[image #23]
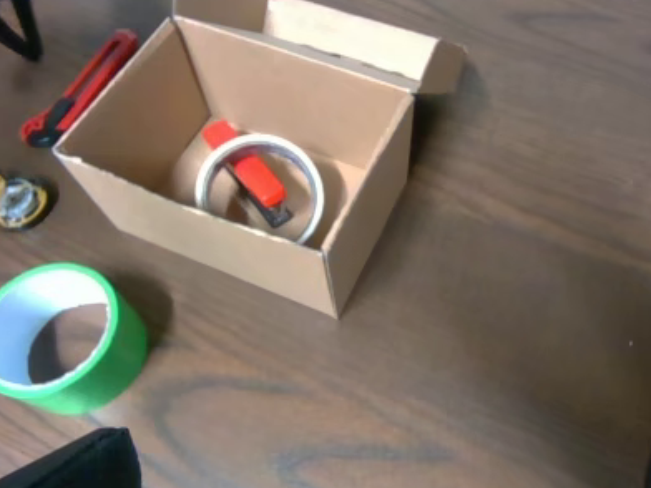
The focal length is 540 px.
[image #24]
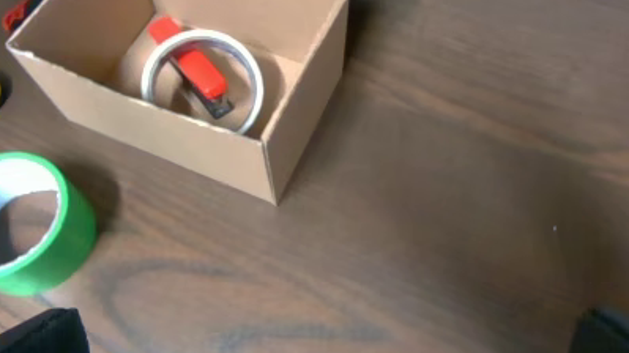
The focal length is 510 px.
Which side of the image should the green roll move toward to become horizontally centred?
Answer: Right.
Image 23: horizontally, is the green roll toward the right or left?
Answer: Left.
